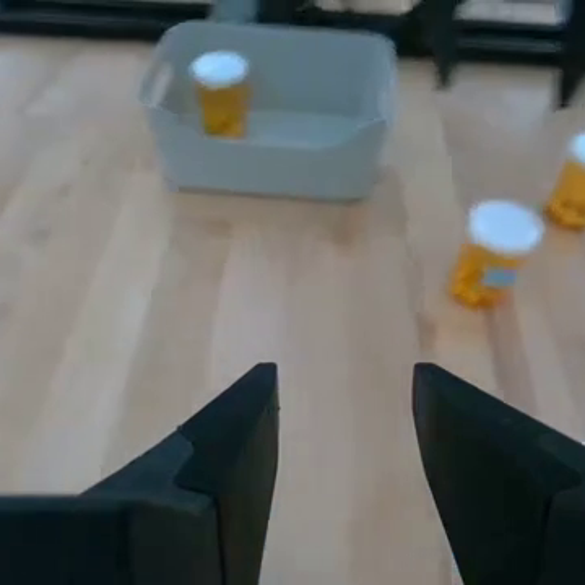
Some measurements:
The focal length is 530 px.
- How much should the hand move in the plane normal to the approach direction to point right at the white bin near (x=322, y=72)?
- 0.9 cm to the right, 8.5 cm up
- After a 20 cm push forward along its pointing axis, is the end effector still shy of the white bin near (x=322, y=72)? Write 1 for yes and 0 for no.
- 1
